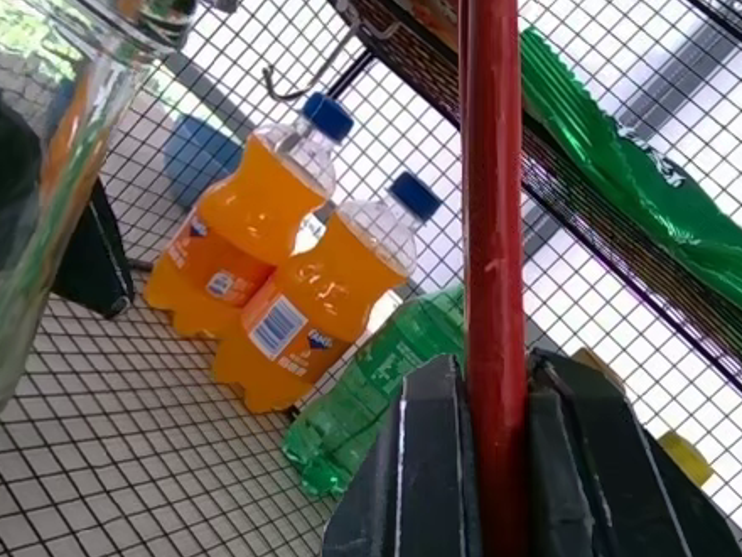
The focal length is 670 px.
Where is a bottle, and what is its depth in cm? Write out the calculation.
Location: (240, 230)
Opposite edges: (172, 314), (342, 106)
Apparent size = √((342 − 172)² + (314 − 106)²) = 269 px
Actual size ≈ 15.0 cm
Distance = focal length × actual size ÷ apparent size = 670 × 15.0 ÷ 269 = 37.4 cm
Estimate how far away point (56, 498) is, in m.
0.228
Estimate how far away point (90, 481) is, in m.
0.246
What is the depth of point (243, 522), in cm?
29.8
